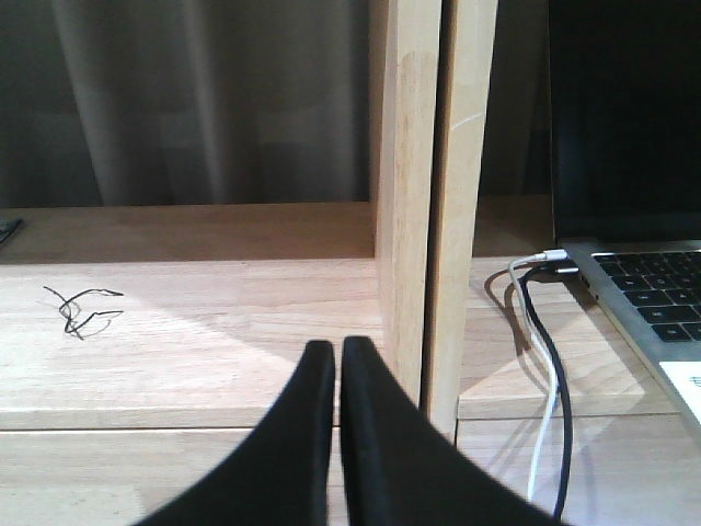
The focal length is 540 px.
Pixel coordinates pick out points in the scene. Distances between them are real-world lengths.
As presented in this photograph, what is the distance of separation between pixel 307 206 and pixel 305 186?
0.076 metres

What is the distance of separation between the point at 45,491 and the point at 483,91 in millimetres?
371

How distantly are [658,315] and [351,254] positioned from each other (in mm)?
240

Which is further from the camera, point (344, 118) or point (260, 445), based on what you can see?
point (344, 118)

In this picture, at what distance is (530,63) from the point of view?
1.900ft

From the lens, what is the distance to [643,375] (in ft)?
1.130

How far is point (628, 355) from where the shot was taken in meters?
0.361

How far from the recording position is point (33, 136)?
635mm

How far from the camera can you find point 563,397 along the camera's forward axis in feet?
1.080

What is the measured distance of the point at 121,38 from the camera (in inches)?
23.07

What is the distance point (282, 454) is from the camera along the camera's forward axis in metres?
0.073

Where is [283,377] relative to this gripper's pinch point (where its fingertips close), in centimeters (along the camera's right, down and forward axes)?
(-3.6, 5.8, 22.7)

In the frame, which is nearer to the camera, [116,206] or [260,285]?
[260,285]

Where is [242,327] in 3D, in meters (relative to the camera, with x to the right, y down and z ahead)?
(-0.070, 0.063, 0.395)

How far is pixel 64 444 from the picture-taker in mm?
343

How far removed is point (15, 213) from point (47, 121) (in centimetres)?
11.3

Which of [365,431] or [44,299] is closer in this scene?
[365,431]

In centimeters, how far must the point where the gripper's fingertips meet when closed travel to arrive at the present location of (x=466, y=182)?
17.0

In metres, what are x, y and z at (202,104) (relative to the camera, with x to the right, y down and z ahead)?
(-0.156, -0.154, 0.618)

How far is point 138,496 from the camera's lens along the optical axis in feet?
1.204

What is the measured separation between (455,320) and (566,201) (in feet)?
0.766

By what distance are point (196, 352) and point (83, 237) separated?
9.42 inches

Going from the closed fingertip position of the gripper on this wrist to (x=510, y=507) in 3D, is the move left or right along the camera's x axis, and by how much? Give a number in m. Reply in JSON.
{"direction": "right", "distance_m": 0.019}

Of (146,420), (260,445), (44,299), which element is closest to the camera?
(260,445)

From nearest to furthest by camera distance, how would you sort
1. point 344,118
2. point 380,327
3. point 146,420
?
point 146,420
point 380,327
point 344,118

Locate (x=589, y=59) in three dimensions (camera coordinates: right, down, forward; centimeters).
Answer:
(21.4, -15.4, 46.7)

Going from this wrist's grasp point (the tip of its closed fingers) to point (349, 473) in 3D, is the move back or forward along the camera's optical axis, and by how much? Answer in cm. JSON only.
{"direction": "back", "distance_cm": 3.3}
